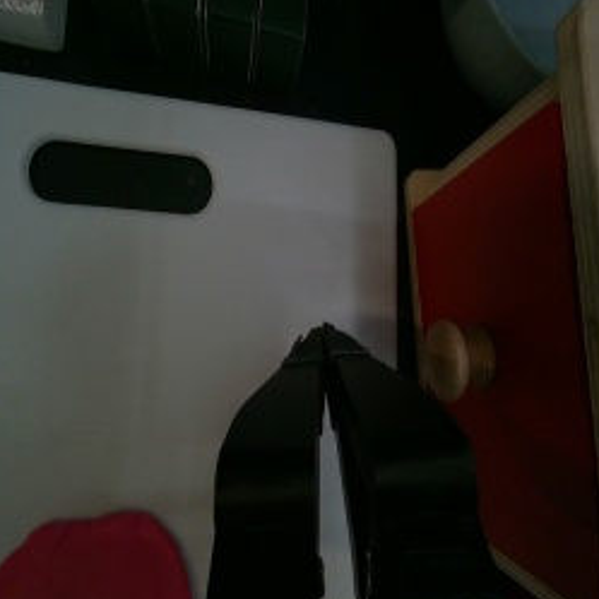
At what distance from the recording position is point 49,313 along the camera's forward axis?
164 millimetres

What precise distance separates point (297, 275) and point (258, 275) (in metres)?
0.019

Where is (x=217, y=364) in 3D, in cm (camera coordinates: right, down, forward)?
(-3.8, 2.3, 17.5)

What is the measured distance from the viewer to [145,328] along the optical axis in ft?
0.559

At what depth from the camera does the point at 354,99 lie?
19.8 cm

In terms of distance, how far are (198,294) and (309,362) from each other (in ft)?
0.272

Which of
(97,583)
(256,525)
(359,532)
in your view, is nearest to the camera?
(256,525)

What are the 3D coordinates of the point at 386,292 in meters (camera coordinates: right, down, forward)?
(0.044, -0.003, 0.192)

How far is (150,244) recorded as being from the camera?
0.569 ft

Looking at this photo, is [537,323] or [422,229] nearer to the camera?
[537,323]

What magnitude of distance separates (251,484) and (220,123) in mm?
147

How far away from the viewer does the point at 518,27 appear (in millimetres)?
219

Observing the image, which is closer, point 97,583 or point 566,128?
point 566,128

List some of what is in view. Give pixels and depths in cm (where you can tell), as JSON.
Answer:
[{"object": "drawer knob", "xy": [453, 359]}, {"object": "white board", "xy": [212, 309], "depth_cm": 17.6}]

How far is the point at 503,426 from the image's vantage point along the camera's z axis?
0.138 metres

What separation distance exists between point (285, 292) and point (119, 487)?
9.8cm

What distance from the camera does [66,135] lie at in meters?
0.170

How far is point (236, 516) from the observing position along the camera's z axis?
7.0 cm
